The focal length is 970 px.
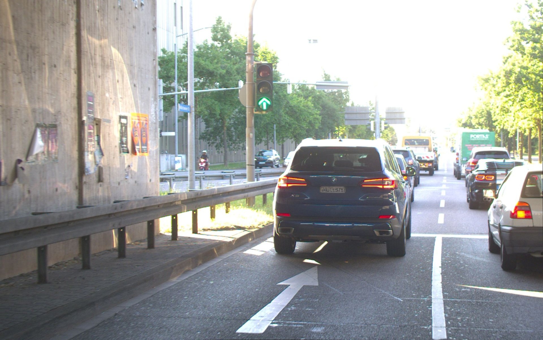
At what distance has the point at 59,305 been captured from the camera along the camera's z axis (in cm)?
886

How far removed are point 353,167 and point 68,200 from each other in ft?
13.0

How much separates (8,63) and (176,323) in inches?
138

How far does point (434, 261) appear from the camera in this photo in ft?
45.9

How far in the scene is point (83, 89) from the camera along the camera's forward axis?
12661mm

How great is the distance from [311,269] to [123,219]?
9.16 ft

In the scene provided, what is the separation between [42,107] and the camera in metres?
11.3

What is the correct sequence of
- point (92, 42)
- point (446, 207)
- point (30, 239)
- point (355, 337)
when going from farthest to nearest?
point (446, 207) → point (92, 42) → point (30, 239) → point (355, 337)

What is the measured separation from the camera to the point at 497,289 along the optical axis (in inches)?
444

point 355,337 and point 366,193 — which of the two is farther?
point 366,193

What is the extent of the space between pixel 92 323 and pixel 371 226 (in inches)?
217

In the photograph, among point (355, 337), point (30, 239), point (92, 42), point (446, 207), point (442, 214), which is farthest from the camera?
point (446, 207)

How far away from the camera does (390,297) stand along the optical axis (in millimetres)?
10520

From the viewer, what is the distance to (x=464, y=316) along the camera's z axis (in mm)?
9376

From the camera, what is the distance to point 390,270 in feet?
42.4

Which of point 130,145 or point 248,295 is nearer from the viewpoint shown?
point 248,295

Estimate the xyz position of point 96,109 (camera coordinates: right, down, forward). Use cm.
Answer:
(-233, -76, 1298)

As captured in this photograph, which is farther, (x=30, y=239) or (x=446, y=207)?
(x=446, y=207)

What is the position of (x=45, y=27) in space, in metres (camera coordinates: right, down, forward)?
(-2.63, -1.61, 11.33)

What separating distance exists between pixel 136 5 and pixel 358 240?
16.2 ft

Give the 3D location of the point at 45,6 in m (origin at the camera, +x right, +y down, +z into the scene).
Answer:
(-2.62, -1.86, 11.34)

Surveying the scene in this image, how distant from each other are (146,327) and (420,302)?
3159mm

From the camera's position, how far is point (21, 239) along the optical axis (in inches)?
345
